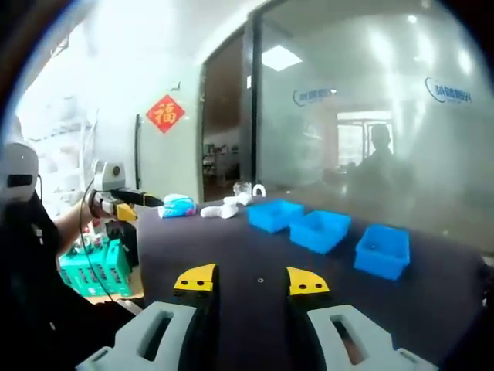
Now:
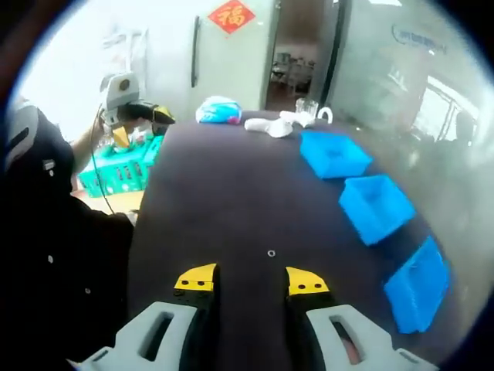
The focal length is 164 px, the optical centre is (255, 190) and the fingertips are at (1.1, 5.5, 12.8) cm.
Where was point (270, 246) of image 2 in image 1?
[257, 276]
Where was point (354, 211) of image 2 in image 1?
[304, 239]
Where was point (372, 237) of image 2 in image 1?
[326, 247]
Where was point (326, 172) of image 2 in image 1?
[274, 227]
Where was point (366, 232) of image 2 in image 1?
[319, 247]
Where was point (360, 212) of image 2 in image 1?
[308, 236]
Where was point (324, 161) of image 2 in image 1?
[270, 219]
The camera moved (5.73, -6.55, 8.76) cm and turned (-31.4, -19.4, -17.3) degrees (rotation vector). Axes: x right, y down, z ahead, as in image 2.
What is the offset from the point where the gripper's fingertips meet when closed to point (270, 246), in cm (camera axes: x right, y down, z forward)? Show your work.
Same point in image 1: (257, 276)
Lens distortion: too large to triangulate
Estimated depth ≈ 21.2 cm
Right of the camera ≈ 2.0 cm
Down from the camera ≈ 7.5 cm
Offset = (right, down, depth) - fingertips = (2.0, 7.5, 21.2) - (1.1, 5.5, 12.8) = (0.9, 2.0, 8.4) cm
If I closed now, would that point be between the fingertips? no
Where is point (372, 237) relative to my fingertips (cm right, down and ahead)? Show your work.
Same point in image 1: (326, 247)
Lens distortion: large, but it has little effect on this depth
Without the rotation = (326, 247) rotated by (31.4, 19.4, 17.3) degrees = (386, 188)
Shift in y = 188 - 237 = -49 px
Pixels from centre = 188 - 190 = -2 px
Depth = (focal length * move down - pixels from centre * move ahead) / shift = (164 * (-6.55) - (-2) * 8.76) / (-49) = (-1074.2 - (-17.52)) / (-49) = -1056.68 / (-49) = 21.6 cm
Right of the camera ≈ 19.7 cm
Down from the camera ≈ 7.9 cm
Offset = (right, down, depth) - fingertips = (19.7, 7.9, 21.6) - (1.1, 5.5, 12.8) = (18.6, 2.4, 8.8) cm
If I closed now, would that point be between the fingertips? no
